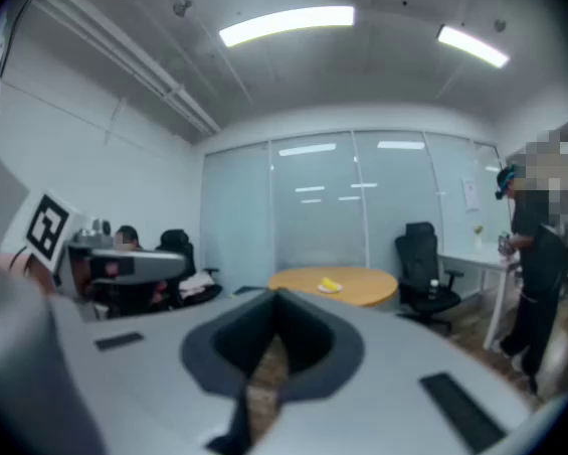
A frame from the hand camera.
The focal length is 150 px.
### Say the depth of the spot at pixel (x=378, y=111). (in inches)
62.3 inches

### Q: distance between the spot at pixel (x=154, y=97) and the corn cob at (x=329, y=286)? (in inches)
119.2 inches

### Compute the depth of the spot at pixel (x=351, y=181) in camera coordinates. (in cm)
164.7 centimetres

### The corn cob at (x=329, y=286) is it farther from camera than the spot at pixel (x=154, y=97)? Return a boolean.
False

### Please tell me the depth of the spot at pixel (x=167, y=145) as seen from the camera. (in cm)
159.7 centimetres

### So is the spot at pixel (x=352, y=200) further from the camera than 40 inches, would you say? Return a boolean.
True

